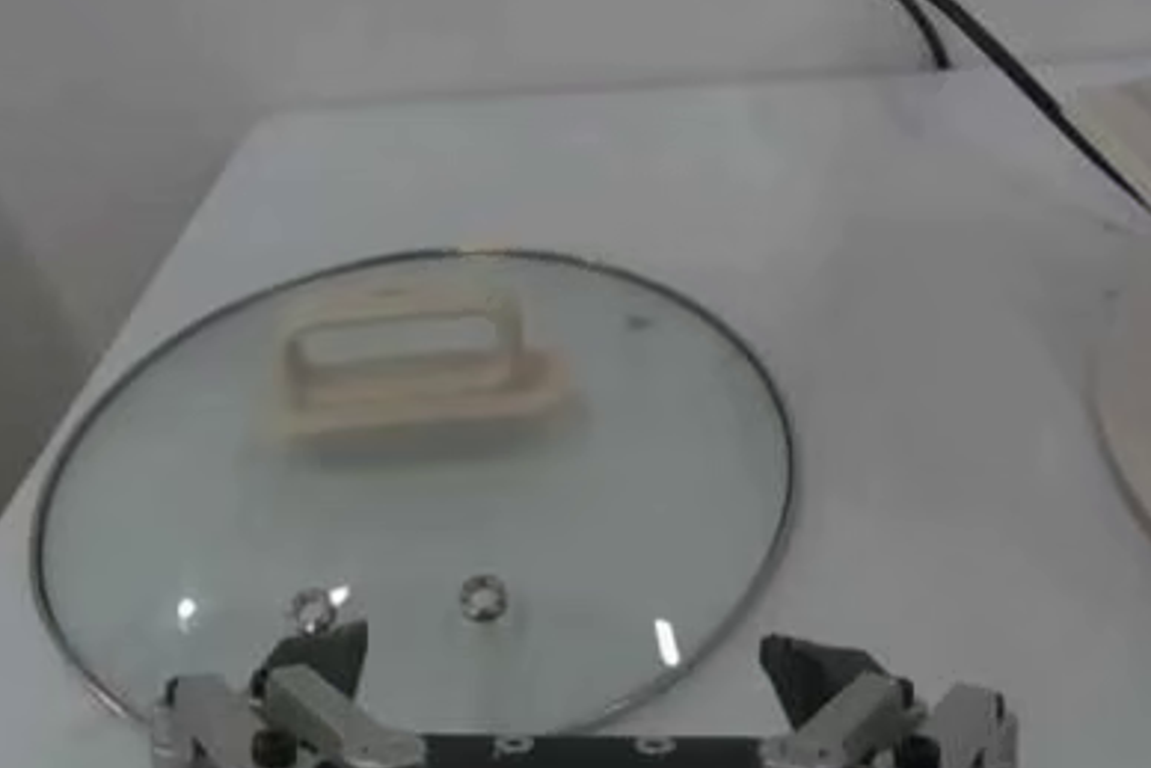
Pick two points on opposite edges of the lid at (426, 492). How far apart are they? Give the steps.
True size ≈ 27.2 cm
Endpoints: (45, 492), (790, 492)
Size in the image = 790 − 45 = 745 px
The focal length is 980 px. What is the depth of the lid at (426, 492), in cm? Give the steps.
Distance from the camera = focal length × true size ÷ size in the image = 980 × 27.2 ÷ 745 = 35.8 cm
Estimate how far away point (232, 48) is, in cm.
62.1
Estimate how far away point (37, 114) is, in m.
0.648
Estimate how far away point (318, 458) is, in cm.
36.5
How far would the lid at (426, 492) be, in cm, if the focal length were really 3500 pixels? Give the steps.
Distance from the camera = focal length × true size ÷ size in the image = 3500 × 27.2 ÷ 745 = 127.8 cm
